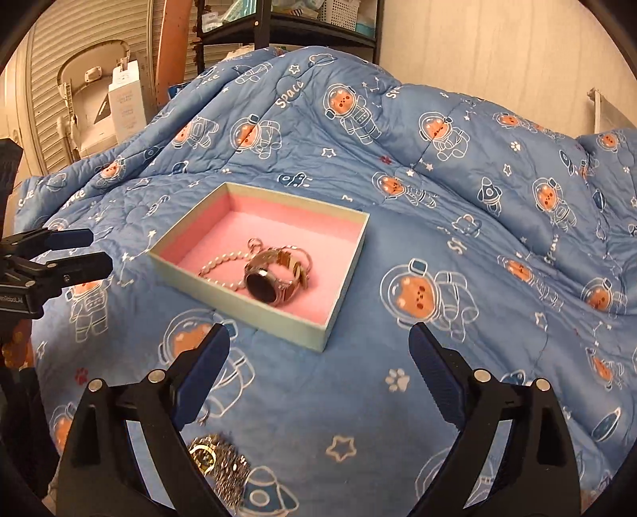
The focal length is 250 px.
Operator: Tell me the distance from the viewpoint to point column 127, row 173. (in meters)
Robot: It's about 0.402 meters away.
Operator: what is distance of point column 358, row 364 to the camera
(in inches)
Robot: I'd estimate 7.5 inches.
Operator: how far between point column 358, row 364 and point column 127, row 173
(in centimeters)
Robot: I'd say 57.7 centimeters.
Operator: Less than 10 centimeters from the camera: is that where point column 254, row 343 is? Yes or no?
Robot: No.
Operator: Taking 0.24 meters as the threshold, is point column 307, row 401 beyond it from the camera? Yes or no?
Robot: No.
